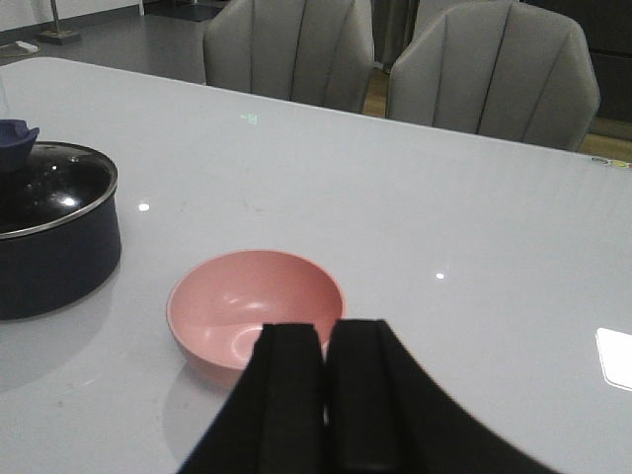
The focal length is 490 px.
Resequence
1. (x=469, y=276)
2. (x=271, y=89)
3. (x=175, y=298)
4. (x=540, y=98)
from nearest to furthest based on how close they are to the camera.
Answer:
(x=175, y=298), (x=469, y=276), (x=540, y=98), (x=271, y=89)

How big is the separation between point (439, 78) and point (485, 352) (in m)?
0.979

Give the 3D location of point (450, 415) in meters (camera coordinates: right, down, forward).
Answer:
(0.022, 0.030, 0.078)

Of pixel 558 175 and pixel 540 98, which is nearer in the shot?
pixel 558 175

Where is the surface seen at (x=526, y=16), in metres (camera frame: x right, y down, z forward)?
(0.524, -0.513, 1.201)

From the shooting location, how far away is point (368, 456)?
7.6cm

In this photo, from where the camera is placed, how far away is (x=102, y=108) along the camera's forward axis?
0.839 m

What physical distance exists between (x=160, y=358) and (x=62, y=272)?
0.112 metres

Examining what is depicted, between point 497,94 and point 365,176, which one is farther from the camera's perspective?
point 497,94

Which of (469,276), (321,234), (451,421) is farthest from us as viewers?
(321,234)

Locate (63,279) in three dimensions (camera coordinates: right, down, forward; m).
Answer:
(-0.211, 0.046, 0.416)

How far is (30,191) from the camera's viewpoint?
1.363 feet

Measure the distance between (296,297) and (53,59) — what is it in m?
0.916

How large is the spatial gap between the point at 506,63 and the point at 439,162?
0.628m

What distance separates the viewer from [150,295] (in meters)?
0.459

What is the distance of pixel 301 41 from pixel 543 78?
646mm

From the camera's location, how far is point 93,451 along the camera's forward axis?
1.074ft

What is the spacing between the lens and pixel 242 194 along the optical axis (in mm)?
633

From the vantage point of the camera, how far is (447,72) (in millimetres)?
1256

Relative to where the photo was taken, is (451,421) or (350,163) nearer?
(451,421)

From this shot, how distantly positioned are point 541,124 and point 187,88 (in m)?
0.839

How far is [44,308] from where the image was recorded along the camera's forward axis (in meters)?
0.419

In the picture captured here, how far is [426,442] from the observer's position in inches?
2.80
